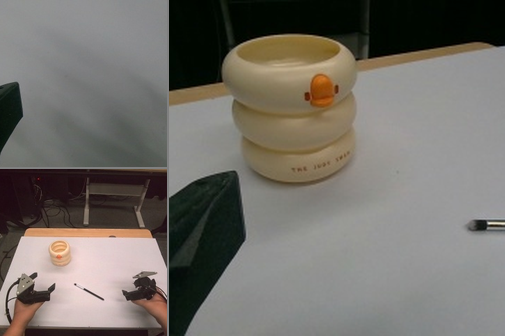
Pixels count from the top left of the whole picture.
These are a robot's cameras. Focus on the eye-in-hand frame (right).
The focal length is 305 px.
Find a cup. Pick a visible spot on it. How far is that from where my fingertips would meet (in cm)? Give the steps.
Where the fingertips would meet: pixel (386, 188), depth ≈ 11.4 cm
Cup: pixel (289, 105), depth ≈ 20.8 cm
Forward = object depth − fingertip depth = 20.8 − 11.4 = 9.4 cm
Right of the fingertips ≈ -5.8 cm
Down from the fingertips ≈ -5.0 cm
Straight-line distance = √(forward² + right² + down²) = √(9.4² + (-5.8)² + (-5.0)²) = 12.1 cm
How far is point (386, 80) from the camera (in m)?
0.447
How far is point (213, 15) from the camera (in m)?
1.398
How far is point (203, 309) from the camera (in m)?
0.172
